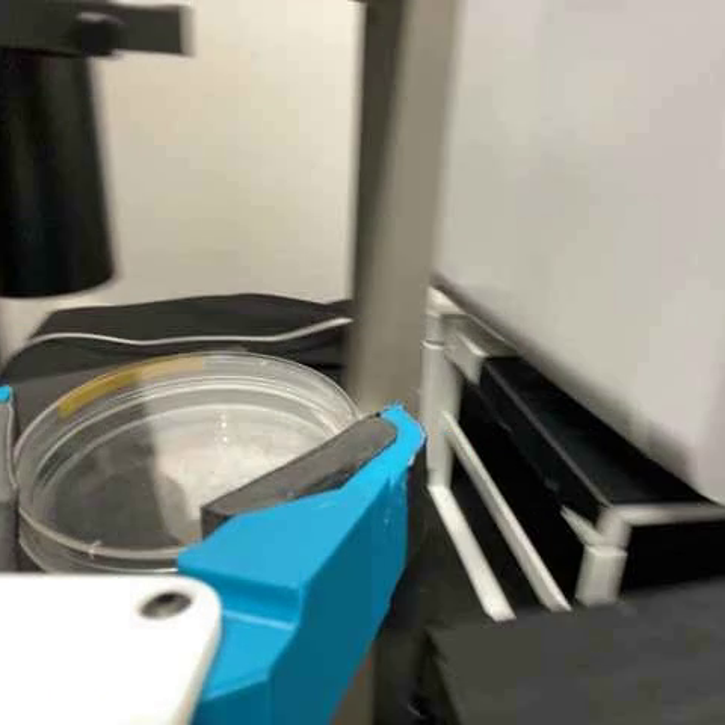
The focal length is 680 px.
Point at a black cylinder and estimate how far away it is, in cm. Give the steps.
Location: (30, 101)
Endpoints: (29, 53), (50, 295)
Span in pixels = sqrt((50 - 29)^2 + (295 - 53)^2) = 243 px
Physical span ≈ 7.0 cm
Depth = focal length * physical span / span in pixels = 680 * 7.0 / 243 = 19.6 cm
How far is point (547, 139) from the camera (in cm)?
33.3
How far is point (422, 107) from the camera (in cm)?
26.1
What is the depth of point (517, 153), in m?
0.365
